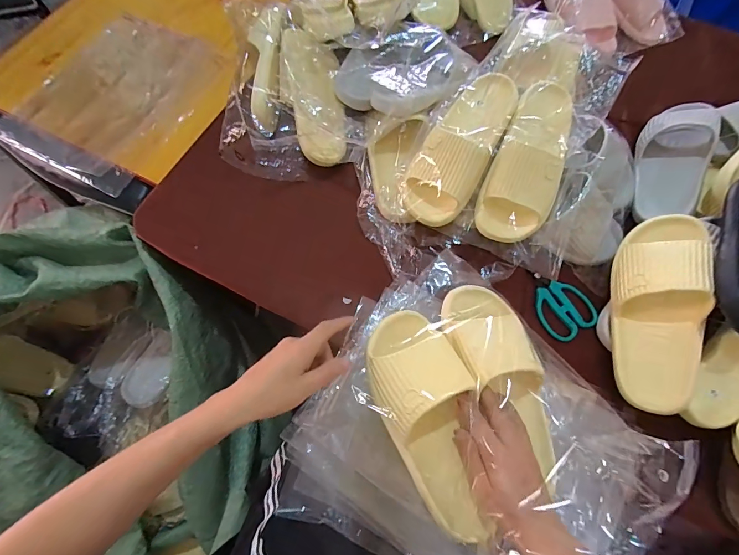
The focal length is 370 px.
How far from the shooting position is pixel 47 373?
76.7 centimetres

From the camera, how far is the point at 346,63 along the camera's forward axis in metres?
0.662

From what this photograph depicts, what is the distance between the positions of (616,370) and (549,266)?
6.54 inches

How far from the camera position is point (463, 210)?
568 mm

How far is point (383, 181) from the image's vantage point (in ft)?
1.982

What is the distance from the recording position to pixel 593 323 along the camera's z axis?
0.552m

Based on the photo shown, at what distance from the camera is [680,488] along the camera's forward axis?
37.5 cm

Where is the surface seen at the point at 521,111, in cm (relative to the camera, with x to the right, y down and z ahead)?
(23.2, -25.4, 56.1)

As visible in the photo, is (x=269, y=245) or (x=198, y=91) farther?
(x=198, y=91)

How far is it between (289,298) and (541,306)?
0.388 meters

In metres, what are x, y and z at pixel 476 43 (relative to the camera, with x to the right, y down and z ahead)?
(0.229, -0.498, 0.781)

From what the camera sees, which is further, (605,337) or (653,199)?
(653,199)

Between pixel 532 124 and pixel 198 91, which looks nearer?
pixel 532 124

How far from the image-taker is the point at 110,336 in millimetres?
786

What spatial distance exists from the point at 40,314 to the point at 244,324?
1.331 feet

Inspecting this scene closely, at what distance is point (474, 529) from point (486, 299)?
25.0 centimetres

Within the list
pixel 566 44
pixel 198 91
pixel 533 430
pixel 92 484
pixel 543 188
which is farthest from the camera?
pixel 198 91

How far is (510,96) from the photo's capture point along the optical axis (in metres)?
0.557

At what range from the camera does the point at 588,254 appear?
22.42 inches

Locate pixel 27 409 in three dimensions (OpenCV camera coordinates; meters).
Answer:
(-0.658, 0.253, 0.704)

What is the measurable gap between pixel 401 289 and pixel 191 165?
1.347ft

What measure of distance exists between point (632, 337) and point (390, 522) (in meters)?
0.396

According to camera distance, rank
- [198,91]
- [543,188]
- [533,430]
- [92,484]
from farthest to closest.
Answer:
[198,91]
[543,188]
[533,430]
[92,484]
